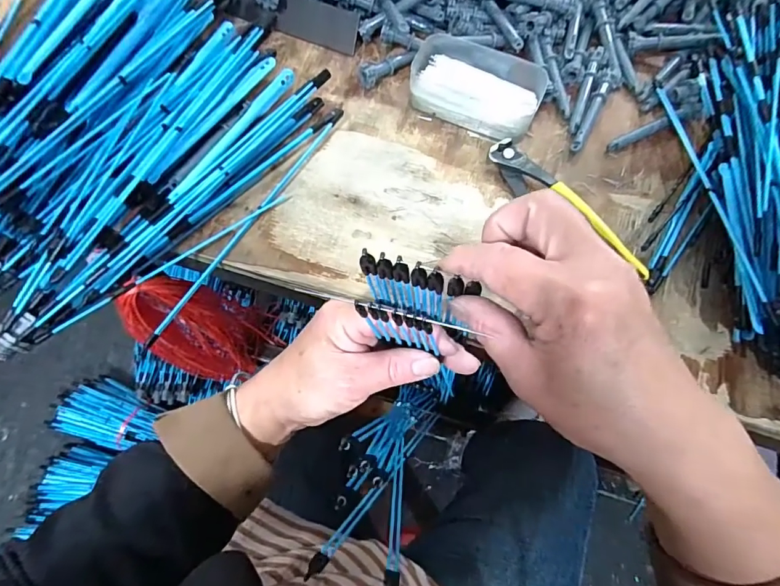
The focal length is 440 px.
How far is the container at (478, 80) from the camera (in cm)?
40.9
